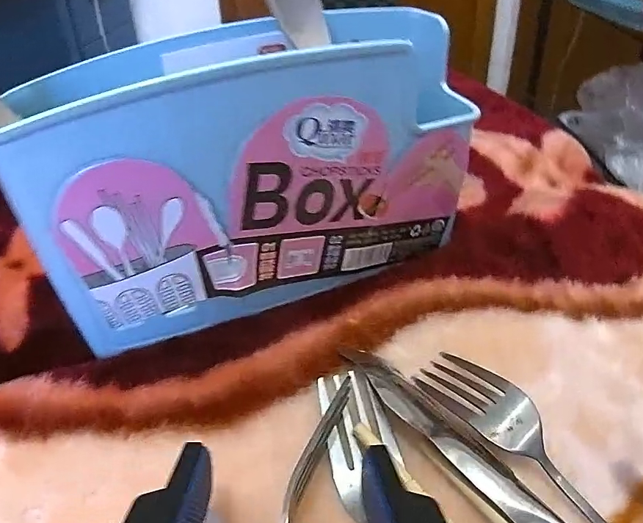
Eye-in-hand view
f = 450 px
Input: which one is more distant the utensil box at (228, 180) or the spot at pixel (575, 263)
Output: The spot at pixel (575, 263) is deeper.
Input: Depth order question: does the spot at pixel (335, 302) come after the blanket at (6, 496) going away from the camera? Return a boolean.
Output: true
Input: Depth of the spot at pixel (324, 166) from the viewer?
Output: Around 15.9 centimetres.
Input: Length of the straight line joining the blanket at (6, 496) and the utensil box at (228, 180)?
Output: Around 13.9 centimetres, point to point.
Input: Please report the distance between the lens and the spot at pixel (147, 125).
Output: That's 12.4 centimetres.
